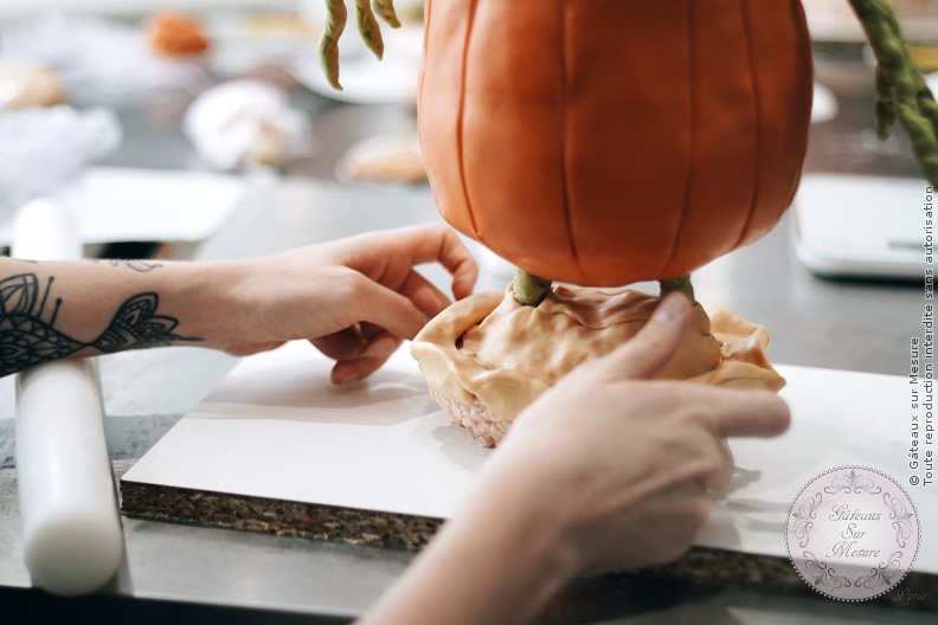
* **distance from camera to the white rolling pin:** 86.0 centimetres
* **the white kitchen scale/point (x=471, y=381) farther from lens:** the white kitchen scale
* **estimated 3D distance, the white cake board seen at (x=443, y=461) to point (x=834, y=412):** 26.5 centimetres
* **range to point (x=897, y=214):** 135.0 centimetres
